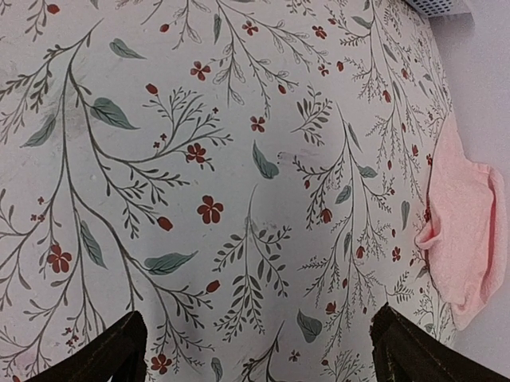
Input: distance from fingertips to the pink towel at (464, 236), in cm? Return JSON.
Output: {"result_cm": 35.8}
